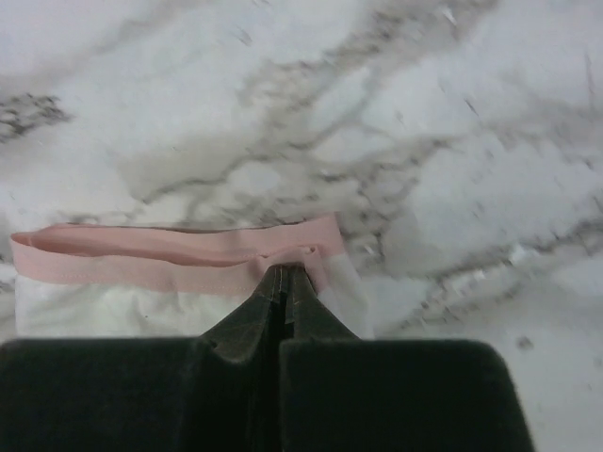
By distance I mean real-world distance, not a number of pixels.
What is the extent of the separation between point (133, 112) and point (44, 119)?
0.04m

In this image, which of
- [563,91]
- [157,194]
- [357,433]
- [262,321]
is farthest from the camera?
[157,194]

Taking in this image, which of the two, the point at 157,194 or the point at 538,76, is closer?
the point at 538,76

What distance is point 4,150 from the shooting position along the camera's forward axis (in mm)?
160

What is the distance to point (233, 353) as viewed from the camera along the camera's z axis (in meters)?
0.07

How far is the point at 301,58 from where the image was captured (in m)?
0.14

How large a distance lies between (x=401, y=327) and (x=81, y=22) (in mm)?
177

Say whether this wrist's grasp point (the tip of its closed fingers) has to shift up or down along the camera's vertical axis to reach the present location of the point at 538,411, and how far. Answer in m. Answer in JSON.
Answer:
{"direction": "down", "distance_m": 0.057}

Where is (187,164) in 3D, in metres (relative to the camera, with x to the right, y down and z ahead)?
(-0.048, -0.026, 0.150)

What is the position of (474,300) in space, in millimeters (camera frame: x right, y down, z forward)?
(67, 29, 146)

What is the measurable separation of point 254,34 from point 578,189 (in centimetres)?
13.2

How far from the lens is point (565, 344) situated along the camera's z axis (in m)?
0.14

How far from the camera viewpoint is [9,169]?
16.1 cm

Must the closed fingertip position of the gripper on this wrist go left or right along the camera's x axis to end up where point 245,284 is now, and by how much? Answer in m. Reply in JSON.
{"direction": "left", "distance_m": 0.020}

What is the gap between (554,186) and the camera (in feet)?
0.44

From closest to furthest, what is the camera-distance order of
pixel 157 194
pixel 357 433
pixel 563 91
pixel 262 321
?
1. pixel 357 433
2. pixel 262 321
3. pixel 563 91
4. pixel 157 194

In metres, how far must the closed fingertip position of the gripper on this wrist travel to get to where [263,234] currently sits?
0.02

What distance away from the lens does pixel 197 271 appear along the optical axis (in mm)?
161

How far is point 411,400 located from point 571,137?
0.460ft

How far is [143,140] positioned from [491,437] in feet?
0.51

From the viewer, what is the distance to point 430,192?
140 millimetres

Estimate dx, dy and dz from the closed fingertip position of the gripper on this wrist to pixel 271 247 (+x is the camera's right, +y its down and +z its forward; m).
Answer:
(-0.007, -0.012, 0.002)

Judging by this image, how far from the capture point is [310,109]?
14.0 centimetres

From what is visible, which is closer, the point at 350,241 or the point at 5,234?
the point at 350,241

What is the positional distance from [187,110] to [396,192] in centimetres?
8.8

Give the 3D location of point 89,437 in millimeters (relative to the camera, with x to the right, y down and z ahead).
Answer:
(-17, 16, 28)

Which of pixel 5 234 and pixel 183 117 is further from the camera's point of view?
pixel 5 234
